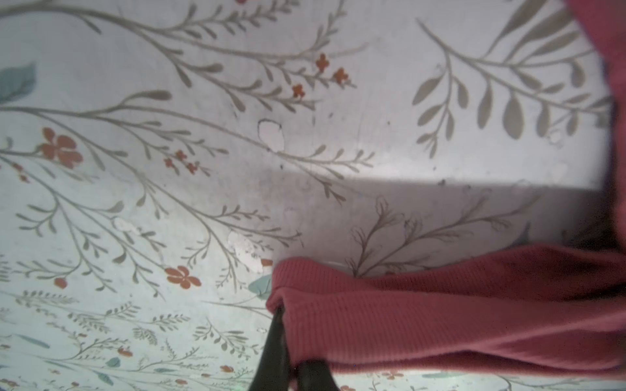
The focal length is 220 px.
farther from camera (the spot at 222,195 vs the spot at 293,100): The spot at 222,195
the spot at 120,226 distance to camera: 103 mm
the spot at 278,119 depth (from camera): 73 mm
